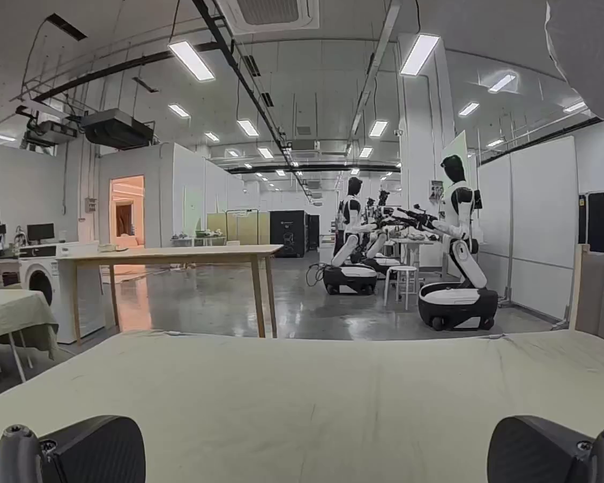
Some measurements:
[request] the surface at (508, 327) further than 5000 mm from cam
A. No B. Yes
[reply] A
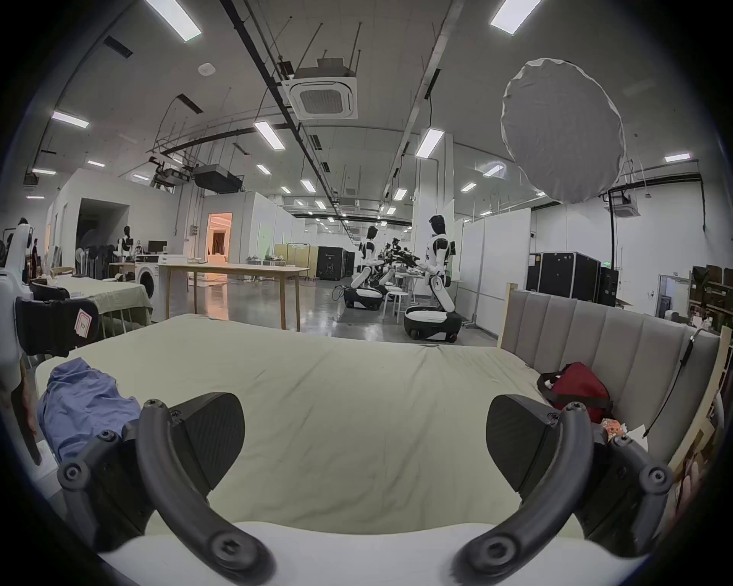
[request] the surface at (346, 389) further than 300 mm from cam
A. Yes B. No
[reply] A
